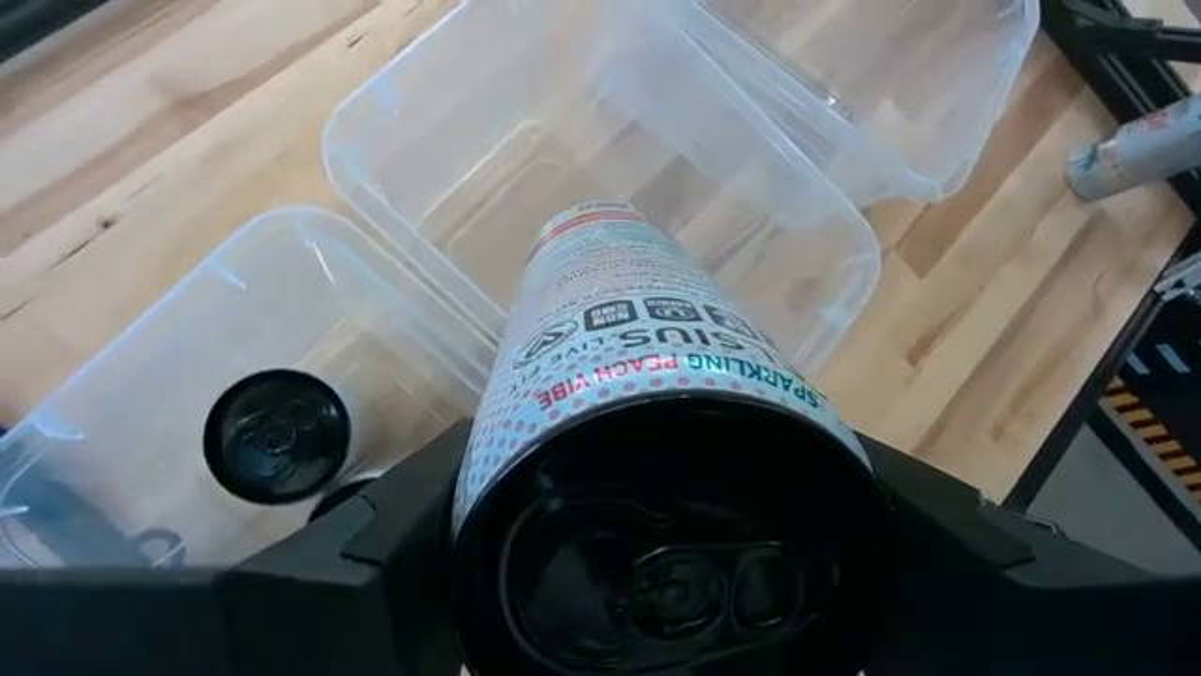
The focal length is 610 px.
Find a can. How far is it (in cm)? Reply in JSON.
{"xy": [668, 515], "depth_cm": 7.7}
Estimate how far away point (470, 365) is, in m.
0.42
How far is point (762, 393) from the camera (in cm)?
7.5
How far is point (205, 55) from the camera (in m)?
0.40
